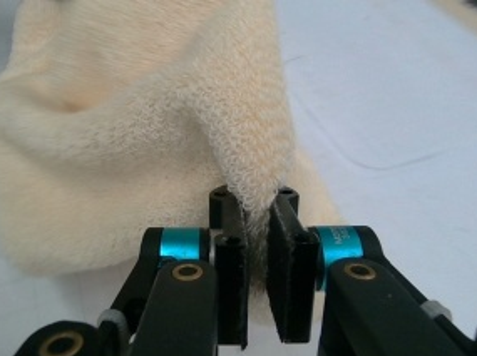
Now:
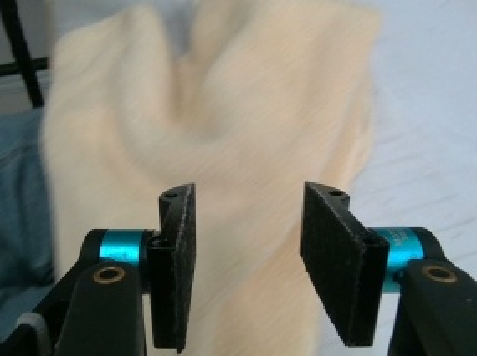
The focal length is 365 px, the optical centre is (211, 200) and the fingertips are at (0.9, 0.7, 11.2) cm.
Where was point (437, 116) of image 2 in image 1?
[345, 139]
